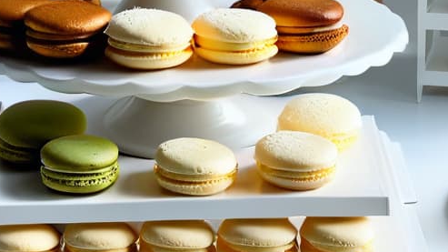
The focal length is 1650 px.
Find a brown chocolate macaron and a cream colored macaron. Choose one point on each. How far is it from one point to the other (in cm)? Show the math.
Brown chocolate macaron: at (306, 23), depth ~ 93.4 cm
Cream colored macaron: at (148, 38), depth ~ 90.0 cm
Difference across the image ~ 8.6 cm
Depth difference = 93.4 - 90.0 = 3.4 cm
Total distance = sqrt(difference across the image**2 + depth difference**2) = sqrt(8.6**2 + 3.4**2) = 9.2 cm
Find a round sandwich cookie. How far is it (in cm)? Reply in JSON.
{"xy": [34, 128], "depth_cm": 94.9}
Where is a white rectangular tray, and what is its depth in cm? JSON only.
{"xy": [162, 203], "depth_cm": 90.2}
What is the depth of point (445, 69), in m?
1.21
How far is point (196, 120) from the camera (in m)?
1.00
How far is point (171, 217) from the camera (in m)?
0.90
